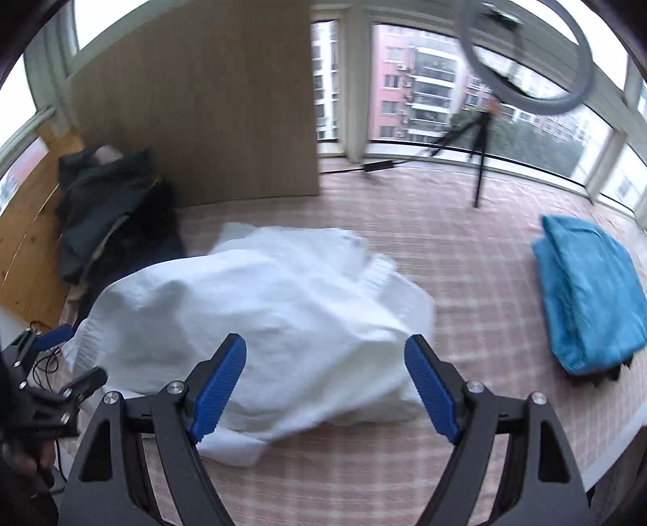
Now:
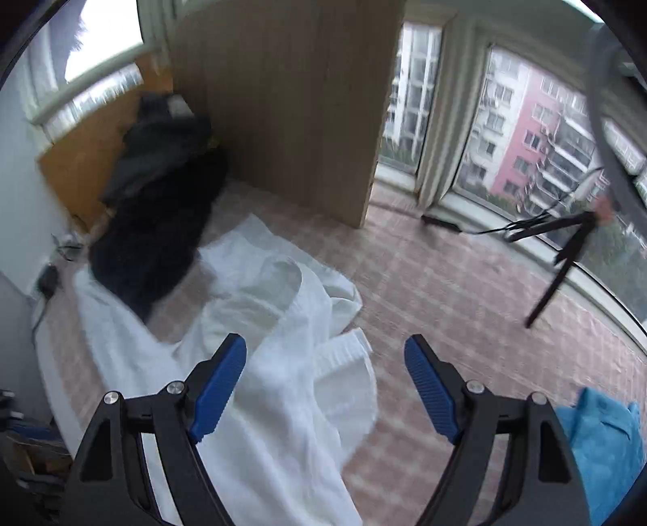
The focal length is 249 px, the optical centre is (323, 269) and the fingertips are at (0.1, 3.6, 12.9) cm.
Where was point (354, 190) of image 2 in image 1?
[307, 166]
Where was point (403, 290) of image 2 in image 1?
[383, 220]
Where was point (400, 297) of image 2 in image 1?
[385, 225]
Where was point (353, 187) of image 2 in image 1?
[305, 164]
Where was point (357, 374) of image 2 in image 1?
[397, 285]
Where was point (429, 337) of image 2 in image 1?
[421, 240]
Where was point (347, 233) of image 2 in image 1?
[315, 201]
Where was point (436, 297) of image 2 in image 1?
[408, 215]
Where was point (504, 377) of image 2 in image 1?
[484, 242]
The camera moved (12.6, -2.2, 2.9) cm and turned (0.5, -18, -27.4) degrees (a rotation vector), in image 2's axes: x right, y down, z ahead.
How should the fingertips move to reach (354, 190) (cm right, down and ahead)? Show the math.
In image 1: (307, 166)
Lens distortion: small
With the camera's turn undone = (307, 166) rotated by (-0.5, 18, 27.4) degrees = (436, 186)
Shift in x = 436 - 354 = 82 px
Pixels from centre = 436 - 323 = 113 px
Depth = (focal length * move right - pixels from centre * move ahead) / shift = (249 * 12.6 - 113 * 2.9) / 82 = (3137.4 - 327.7) / 82 = 2809.7 / 82 = 34.3 cm
Right of the camera ≈ 4.4 cm
Down from the camera ≈ -11.4 cm
From the fingertips = (right, down, depth) - fingertips = (4.4, -11.4, 34.3) - (0.1, 3.6, 12.9) = (4.3, -15.0, 21.4) cm
Would the fingertips close on that exact spot? no
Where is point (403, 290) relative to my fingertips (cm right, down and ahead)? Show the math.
In image 1: (383, 220)
Lens distortion: small
With the camera's turn undone = (383, 220) rotated by (-0.5, 18, 27.4) degrees = (492, 273)
Shift in x = 492 - 403 = 89 px
Pixels from centre = 492 - 323 = 169 px
Depth = (focal length * move right - pixels from centre * move ahead) / shift = (249 * 12.6 - 169 * 2.9) / 89 = (3137.4 - 490.1) / 89 = 2647.3 / 89 = 29.7 cm
Right of the camera ≈ 9.9 cm
Down from the camera ≈ 2.5 cm
From the fingertips = (right, down, depth) - fingertips = (9.9, 2.5, 29.7) - (0.1, 3.6, 12.9) = (9.8, -1.1, 16.8) cm
Would the fingertips close on that exact spot? no
